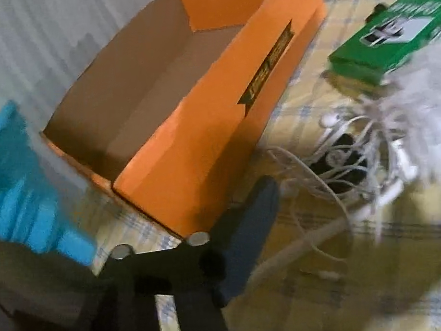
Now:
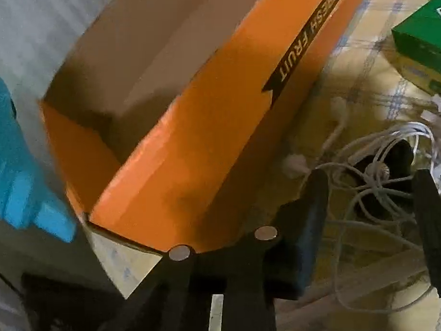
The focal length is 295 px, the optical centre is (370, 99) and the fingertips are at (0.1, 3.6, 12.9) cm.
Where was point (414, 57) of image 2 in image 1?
[346, 75]
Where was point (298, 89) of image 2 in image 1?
[263, 112]
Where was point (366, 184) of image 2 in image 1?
[310, 174]
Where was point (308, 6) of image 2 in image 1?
[266, 46]
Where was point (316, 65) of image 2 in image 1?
[276, 94]
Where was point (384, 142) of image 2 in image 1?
[328, 140]
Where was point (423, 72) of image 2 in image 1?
[353, 85]
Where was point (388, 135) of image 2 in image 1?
[332, 133]
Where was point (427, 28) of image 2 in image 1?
[352, 51]
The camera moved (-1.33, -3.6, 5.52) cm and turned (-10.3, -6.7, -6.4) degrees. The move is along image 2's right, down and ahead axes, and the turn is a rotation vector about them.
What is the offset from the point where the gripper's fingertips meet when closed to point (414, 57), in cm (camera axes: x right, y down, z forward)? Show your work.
Same point in image 1: (346, 75)
Lens distortion: small
Corrected for the turn = (346, 75) rotated by (10.3, 6.7, 6.4) degrees = (386, 20)
Parallax in y = 20 - 57 = -37 px
Pixels from centre = 20 - 99 = -79 px
Depth = (focal length · move down - pixels from centre · move ahead) / parallax = (295 · (-3.6) - (-79) · 5.52) / (-37) = (-1062 - (-436.08)) / (-37) = -625.92 / (-37) = 16.9 cm
Right of the camera = (x - centre x) · depth / focal length = (414 - 370) · 16.9 / 295 = 2.5 cm
Down from the camera = (y - centre y) · depth / focal length = (57 - 99) · 16.9 / 295 = -2.4 cm
Offset = (right, down, depth) - fingertips = (2.5, -2.4, 16.9) - (0.1, 3.6, 12.9) = (2.4, -6.0, 4.0) cm
Between the fingers? no
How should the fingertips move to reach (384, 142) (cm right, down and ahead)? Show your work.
Same point in image 1: (328, 140)
Lens distortion: small
Corrected for the turn = (328, 140) rotated by (10.3, 6.7, 6.4) degrees = (362, 84)
Parallax in y = 84 - 142 = -58 px
Pixels from centre = 84 - 99 = -15 px
Depth = (focal length · move down - pixels from centre · move ahead) / parallax = (295 · (-3.6) - (-15) · 5.52) / (-58) = (-1062 - (-82.8)) / (-58) = -979.2 / (-58) = 16.9 cm
Right of the camera = (x - centre x) · depth / focal length = (384 - 370) · 16.9 / 295 = 0.8 cm
Down from the camera = (y - centre y) · depth / focal length = (142 - 99) · 16.9 / 295 = 2.5 cm
Offset = (right, down, depth) - fingertips = (0.8, 2.5, 16.9) - (0.1, 3.6, 12.9) = (0.7, -1.1, 4.0) cm
Between the fingers? no
